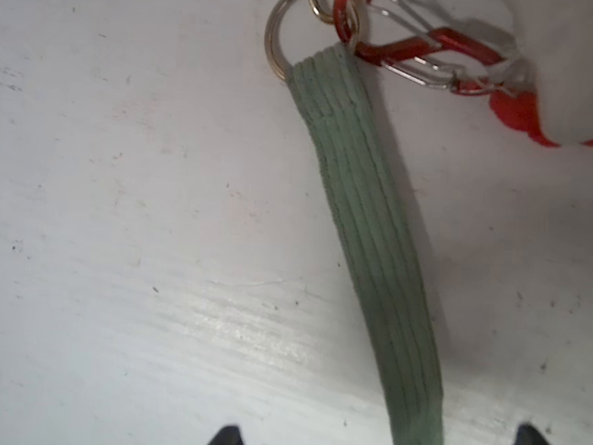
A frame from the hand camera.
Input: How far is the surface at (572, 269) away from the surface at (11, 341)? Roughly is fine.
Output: The vector from the surface at (572, 269) to the surface at (11, 341) has a length of 7 in.
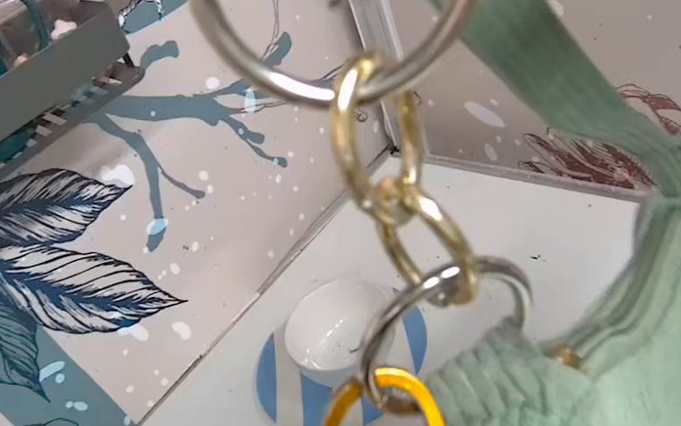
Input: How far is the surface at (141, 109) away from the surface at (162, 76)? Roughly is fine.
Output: The vector from the surface at (141, 109) to the surface at (162, 76) has a length of 2 in.
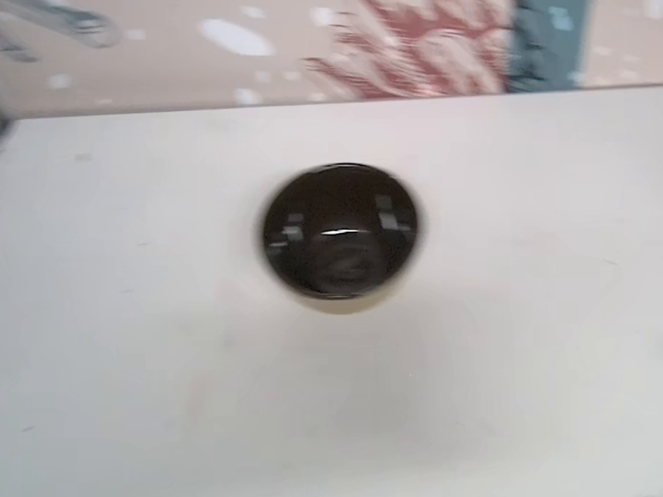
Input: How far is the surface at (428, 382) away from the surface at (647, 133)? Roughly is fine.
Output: The vector from the surface at (428, 382) to the surface at (647, 133) has a length of 13 in.
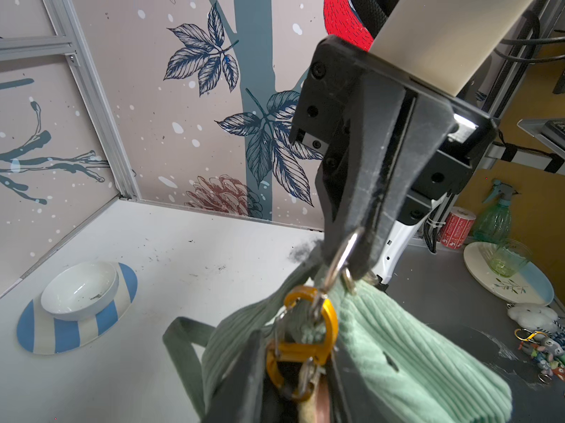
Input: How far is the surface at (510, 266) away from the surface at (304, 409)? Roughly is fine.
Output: The vector from the surface at (510, 266) to the surface at (304, 409) has a length of 31 in.
